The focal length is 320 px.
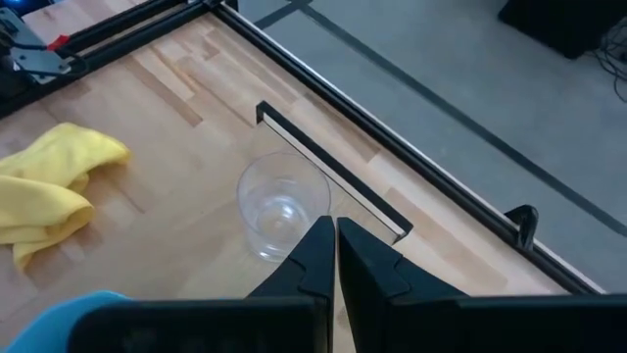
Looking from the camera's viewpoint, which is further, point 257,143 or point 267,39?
point 267,39

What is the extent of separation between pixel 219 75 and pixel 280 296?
0.591m

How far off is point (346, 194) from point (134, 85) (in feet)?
1.426

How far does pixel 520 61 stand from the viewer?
218.9 centimetres

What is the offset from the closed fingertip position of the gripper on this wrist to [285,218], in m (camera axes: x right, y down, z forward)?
(-0.037, 0.024, 0.213)

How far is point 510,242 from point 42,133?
29.42 inches

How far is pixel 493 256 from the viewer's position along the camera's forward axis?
49.9 cm

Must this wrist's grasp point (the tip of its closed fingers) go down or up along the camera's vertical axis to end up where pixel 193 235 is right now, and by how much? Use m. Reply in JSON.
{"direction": "down", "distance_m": 0.038}

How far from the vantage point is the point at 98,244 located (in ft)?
1.387

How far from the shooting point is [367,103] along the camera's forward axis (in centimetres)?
179.7

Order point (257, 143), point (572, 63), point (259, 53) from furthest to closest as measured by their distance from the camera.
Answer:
point (572, 63) > point (259, 53) > point (257, 143)

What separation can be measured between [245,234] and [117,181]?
10.84 inches

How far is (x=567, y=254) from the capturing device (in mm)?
1550

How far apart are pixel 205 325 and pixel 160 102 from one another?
1.900 ft

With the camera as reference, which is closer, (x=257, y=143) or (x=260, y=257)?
(x=260, y=257)

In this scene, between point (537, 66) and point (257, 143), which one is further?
point (537, 66)

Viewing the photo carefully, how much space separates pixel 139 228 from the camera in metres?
0.297

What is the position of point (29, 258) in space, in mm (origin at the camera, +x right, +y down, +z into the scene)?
(-357, 104, 401)

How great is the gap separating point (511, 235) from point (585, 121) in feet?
6.896

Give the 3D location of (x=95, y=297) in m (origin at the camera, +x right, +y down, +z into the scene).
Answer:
(-0.127, 0.071, 0.186)

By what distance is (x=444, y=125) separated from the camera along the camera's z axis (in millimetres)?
1816

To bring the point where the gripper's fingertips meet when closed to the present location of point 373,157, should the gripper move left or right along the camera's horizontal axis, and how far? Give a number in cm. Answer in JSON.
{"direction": "right", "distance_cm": 9.5}

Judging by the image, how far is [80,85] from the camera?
53.2 centimetres

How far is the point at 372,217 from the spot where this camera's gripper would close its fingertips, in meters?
0.235

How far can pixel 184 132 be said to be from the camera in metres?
0.520

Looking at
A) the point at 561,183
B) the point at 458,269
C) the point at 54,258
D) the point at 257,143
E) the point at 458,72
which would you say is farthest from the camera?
the point at 458,72

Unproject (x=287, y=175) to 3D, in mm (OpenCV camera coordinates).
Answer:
(-27, -1, 344)
